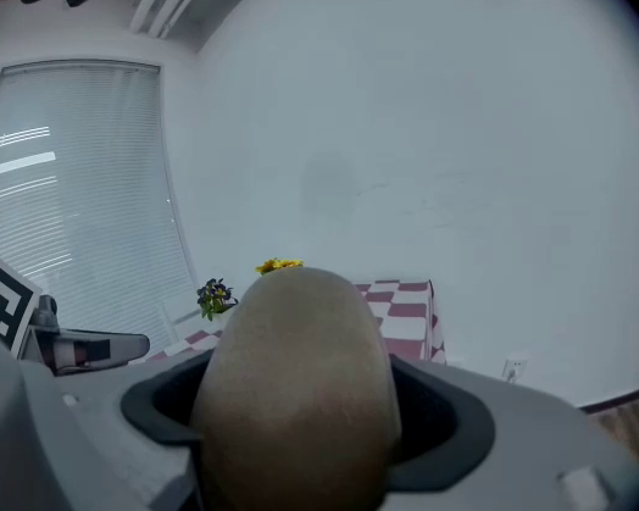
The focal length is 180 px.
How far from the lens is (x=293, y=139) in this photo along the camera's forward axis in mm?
654

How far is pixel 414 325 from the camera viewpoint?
33.6 cm

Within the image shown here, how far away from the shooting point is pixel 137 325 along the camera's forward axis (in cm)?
57.8

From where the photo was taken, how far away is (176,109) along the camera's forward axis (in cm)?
76.1

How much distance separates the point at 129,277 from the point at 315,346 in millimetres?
1000

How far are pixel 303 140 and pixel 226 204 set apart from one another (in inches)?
18.45

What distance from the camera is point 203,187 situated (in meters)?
0.843

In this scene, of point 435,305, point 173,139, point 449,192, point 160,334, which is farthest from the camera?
point 173,139

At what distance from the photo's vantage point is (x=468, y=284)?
0.499 meters

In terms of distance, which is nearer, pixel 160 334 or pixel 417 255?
pixel 417 255

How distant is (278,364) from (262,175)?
788 millimetres

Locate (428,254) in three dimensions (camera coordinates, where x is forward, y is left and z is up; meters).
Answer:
(0.546, -0.344, 0.006)

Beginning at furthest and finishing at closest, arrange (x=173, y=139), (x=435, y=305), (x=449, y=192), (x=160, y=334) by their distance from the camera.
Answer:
(x=173, y=139) > (x=160, y=334) > (x=435, y=305) > (x=449, y=192)

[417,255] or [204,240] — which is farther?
[204,240]

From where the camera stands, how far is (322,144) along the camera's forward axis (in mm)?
621

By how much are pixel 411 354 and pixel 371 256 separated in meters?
0.410

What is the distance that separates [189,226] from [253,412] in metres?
1.054

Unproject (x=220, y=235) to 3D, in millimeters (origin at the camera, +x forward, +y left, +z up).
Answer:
(878, 515, 106)

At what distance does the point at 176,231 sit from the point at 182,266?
19.1cm

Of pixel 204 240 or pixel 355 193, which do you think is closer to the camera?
pixel 355 193

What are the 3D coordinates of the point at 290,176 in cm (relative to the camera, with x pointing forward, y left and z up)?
(68.6, 10.8, 31.1)

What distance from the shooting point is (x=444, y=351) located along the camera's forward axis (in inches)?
21.78

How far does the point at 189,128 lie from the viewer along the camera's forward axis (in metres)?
0.797
